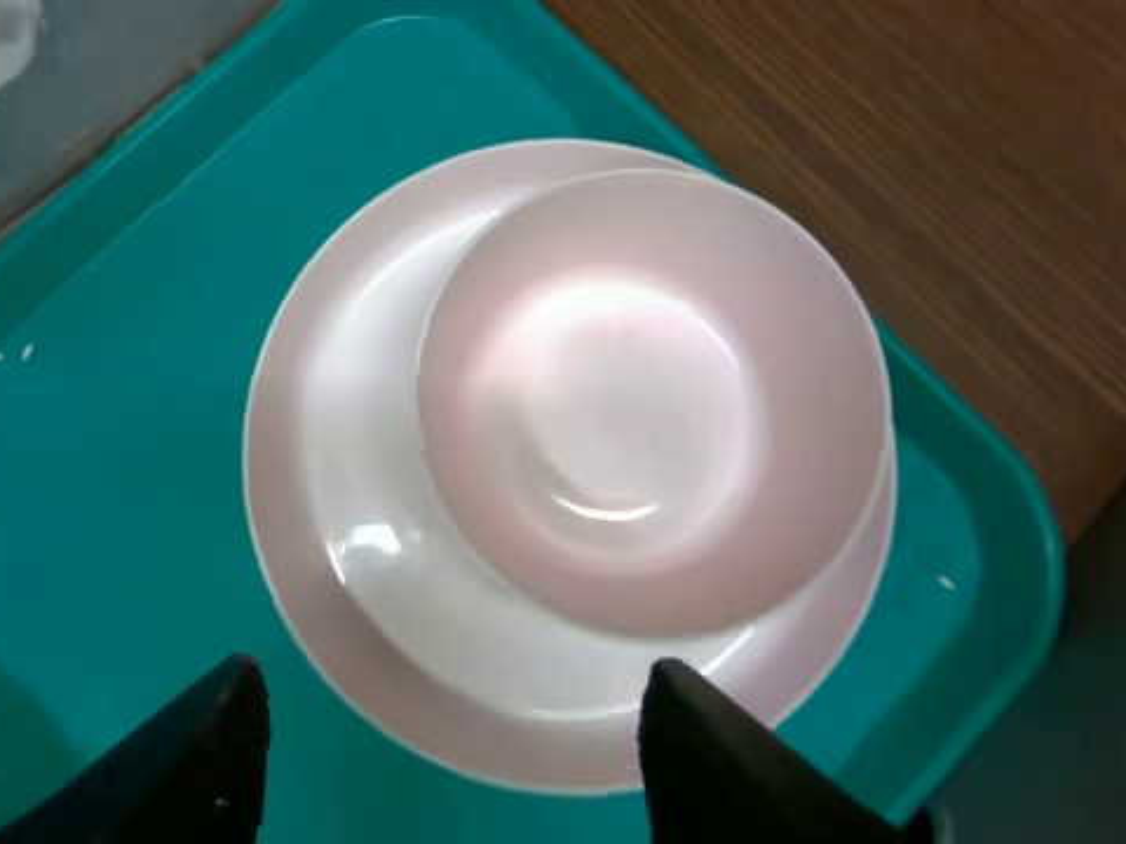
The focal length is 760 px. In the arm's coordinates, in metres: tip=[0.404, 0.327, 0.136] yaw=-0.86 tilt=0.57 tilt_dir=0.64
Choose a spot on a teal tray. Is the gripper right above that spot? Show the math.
Teal tray: pixel (17, 589)
Spot straight below the gripper: (434, 597)
Error right in the image ~ -0.127 m
Error up in the image ~ 0.001 m
Image right, in the arm's axes = (cos(yaw), sin(yaw)) = (cos(-0.86), sin(-0.86)) = (0.652, -0.758)
Image up, in the arm's axes = (-sin(yaw), cos(yaw)) = (0.758, 0.652)
Move = error right * image right + error up * image up = -0.127 * (0.652, -0.758) + 0.001 * (0.758, 0.652) = (-0.082, 0.097) m
New position = tip + move = (0.404, 0.327) + (-0.082, 0.097) = (0.322, 0.424) m
Length of the move = sqrt((-0.082)**2 + 0.097**2) = 0.127 m
Lined up (within 0.02 m)? 0.127 >= 0.02, so no
